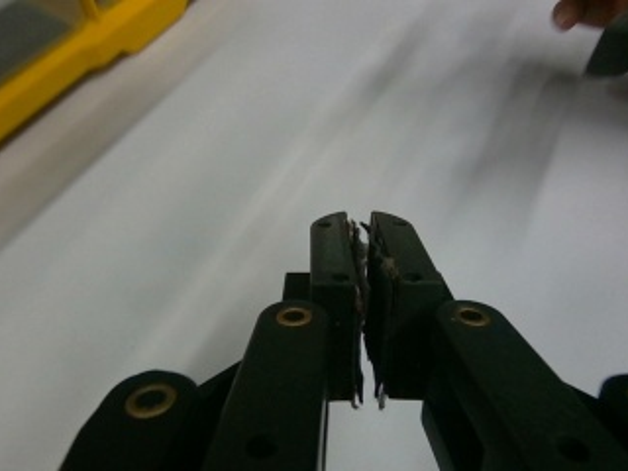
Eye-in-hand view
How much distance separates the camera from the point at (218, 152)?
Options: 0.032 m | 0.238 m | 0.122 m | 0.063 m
0.238 m
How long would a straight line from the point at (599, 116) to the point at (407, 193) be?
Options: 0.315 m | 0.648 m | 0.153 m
0.153 m
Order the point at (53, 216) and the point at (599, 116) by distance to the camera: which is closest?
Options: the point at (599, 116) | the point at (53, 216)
the point at (53, 216)
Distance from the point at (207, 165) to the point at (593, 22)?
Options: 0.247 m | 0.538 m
0.247 m
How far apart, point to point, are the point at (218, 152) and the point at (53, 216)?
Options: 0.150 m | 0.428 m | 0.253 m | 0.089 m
0.089 m
